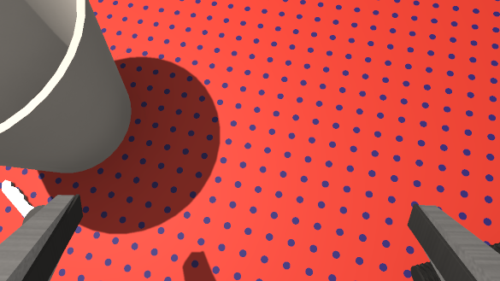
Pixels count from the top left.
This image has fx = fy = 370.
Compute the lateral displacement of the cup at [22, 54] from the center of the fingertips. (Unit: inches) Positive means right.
-4.4
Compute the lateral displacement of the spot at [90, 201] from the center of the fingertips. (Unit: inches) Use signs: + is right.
-3.0
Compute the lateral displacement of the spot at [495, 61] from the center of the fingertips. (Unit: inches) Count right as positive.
+5.2
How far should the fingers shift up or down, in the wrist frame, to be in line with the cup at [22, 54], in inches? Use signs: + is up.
+1.2
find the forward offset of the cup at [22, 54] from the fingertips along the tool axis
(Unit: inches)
3.6
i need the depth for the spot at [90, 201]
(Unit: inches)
7.4
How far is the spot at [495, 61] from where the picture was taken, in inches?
7.5
